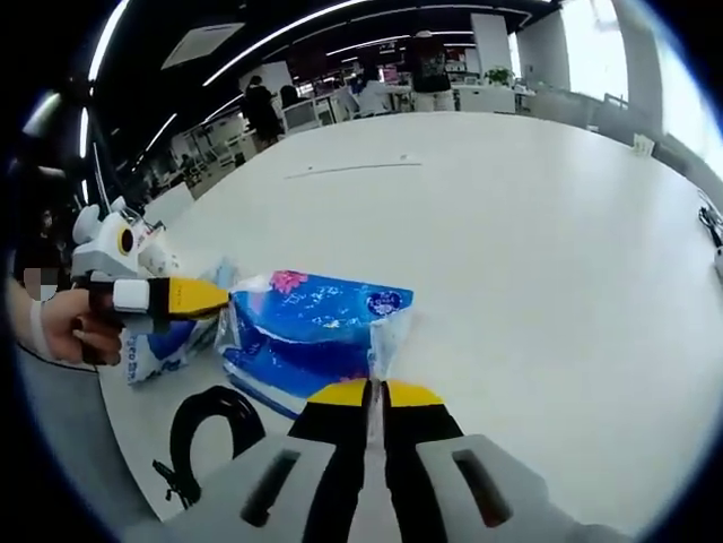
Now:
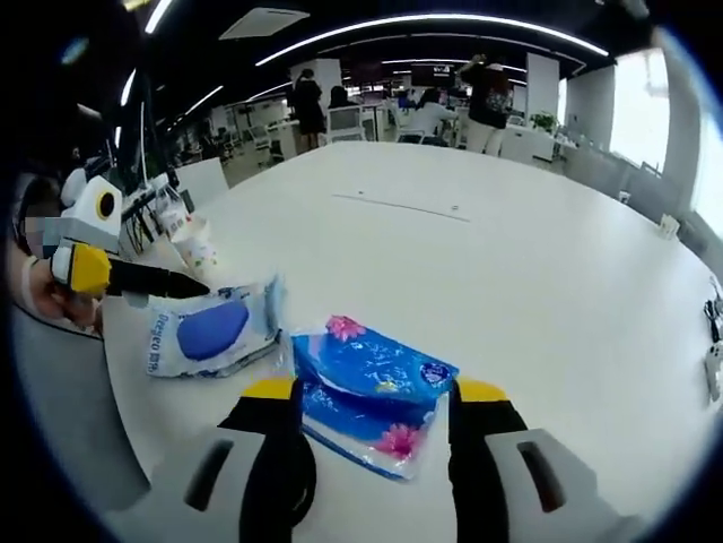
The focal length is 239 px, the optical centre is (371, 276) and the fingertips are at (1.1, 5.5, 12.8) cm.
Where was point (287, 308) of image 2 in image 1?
[238, 282]
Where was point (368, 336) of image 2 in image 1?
[311, 282]
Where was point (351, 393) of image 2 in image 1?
[293, 342]
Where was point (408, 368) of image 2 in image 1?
[353, 303]
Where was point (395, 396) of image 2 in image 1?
[339, 337]
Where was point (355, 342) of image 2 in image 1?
[297, 291]
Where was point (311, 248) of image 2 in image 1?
[261, 226]
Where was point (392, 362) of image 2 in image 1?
[336, 301]
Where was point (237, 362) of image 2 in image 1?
[192, 347]
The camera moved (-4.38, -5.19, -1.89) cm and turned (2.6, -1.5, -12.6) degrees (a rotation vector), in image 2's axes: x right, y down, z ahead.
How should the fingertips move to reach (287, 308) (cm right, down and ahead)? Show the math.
Same point in image 1: (238, 282)
Lens distortion: too large to triangulate
Estimated depth ≈ 26.4 cm
Right of the camera ≈ -9.8 cm
Down from the camera ≈ 3.7 cm
Offset = (right, down, depth) - fingertips = (-9.8, 3.7, 26.4) - (1.1, 5.5, 12.8) = (-10.9, -1.8, 13.6) cm
Between the fingers? no
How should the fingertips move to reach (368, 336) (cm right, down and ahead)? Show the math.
Same point in image 1: (311, 282)
Lens distortion: small
Without the rotation = (311, 282) rotated by (-2.6, 1.5, 12.6) degrees = (316, 280)
Disparity in y = 280 - 336 = -56 px
Pixels from centre = 280 - 276 = 4 px
Depth = (focal length · move down - pixels from centre · move ahead) / disparity = (239 · (-5.19) - 4 · (-1.89)) / (-56) = (-1240.41 - (-7.56)) / (-56) = -1232.85 / (-56) = 22.0 cm
Right of the camera ≈ -0.3 cm
Down from the camera ≈ 5.7 cm
Offset = (right, down, depth) - fingertips = (-0.3, 5.7, 22.0) - (1.1, 5.5, 12.8) = (-1.4, 0.2, 9.2) cm
Between the fingers? no
